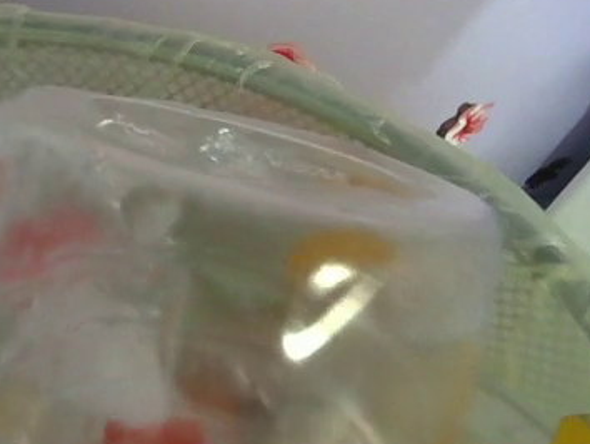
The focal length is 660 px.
Length of the straight line joining the surface at [427, 104] and the surface at [397, 57]?
(a) 58 mm
(b) 26 mm
(c) 126 mm
Answer:
(a) 58 mm
Report the depth value at the surface at [397, 57].
(a) 366 mm
(b) 171 mm
(c) 80 mm
(d) 781 mm
Answer:
(a) 366 mm
Which has the larger depth value, the surface at [427, 104] or the surface at [434, 27]?
(a) the surface at [427, 104]
(b) the surface at [434, 27]
Answer:
(a) the surface at [427, 104]
Distance of the surface at [354, 64] from the lens?
(a) 358 mm
(b) 185 mm
Answer:
(a) 358 mm
Between the surface at [354, 64] and the surface at [434, 27], what's the distance?
(a) 65 mm
(b) 45 mm
(c) 32 mm
Answer:
(b) 45 mm
Which is closest to the camera between the surface at [512, 85] and the surface at [82, 12]?
(a) the surface at [512, 85]
(b) the surface at [82, 12]
Answer:
(b) the surface at [82, 12]
i need the depth for the surface at [550, 112]
(a) 256 mm
(b) 875 mm
(c) 474 mm
Answer:
(c) 474 mm
